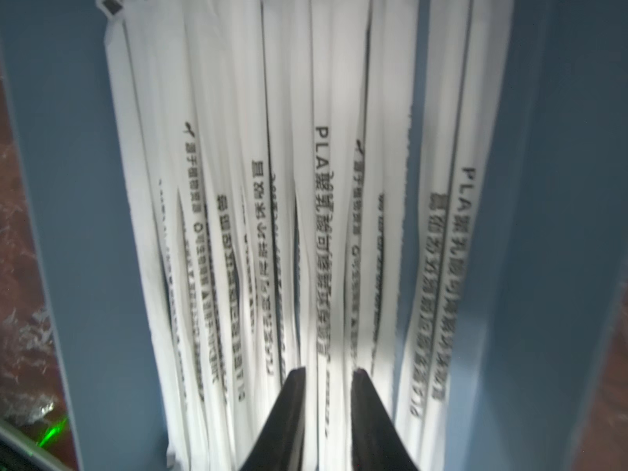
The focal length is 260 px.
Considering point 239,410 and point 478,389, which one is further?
point 239,410

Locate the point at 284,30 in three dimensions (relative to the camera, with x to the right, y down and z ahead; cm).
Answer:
(-1.0, -6.8, 9.3)

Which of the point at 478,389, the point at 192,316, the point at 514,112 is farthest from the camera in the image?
the point at 192,316

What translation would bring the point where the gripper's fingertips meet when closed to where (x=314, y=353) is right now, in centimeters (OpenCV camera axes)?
(-0.5, -0.1, 2.2)

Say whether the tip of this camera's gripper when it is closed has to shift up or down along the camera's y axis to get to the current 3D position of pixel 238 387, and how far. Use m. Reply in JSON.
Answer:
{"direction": "down", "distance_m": 0.019}

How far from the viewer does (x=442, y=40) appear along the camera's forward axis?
83mm

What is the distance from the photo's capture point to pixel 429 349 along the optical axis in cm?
10.8

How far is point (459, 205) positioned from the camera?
0.306 feet

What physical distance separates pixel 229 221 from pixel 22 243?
5.86 inches

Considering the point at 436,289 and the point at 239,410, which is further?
the point at 239,410

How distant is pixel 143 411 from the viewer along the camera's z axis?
0.152 m

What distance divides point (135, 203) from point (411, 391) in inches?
5.74

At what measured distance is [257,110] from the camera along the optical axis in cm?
10.0

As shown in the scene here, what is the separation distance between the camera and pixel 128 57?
0.110 metres

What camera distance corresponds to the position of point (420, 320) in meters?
0.107

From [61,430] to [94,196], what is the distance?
7.41 inches

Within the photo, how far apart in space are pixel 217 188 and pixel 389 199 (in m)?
0.070

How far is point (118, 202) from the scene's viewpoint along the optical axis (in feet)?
0.414

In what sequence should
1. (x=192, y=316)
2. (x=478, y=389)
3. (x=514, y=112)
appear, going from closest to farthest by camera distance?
(x=514, y=112)
(x=478, y=389)
(x=192, y=316)

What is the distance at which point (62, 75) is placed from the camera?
0.106 meters

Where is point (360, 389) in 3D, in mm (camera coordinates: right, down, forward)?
(14, 44, 80)

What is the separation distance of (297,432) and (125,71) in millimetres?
141

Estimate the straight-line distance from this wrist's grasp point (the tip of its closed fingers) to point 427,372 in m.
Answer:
0.046

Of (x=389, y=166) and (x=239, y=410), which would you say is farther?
(x=239, y=410)

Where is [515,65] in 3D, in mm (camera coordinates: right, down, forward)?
(67, -53, 84)

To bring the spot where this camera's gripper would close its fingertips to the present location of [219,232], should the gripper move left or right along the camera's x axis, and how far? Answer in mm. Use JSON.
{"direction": "left", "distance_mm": 45}

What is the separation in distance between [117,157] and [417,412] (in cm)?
17.1
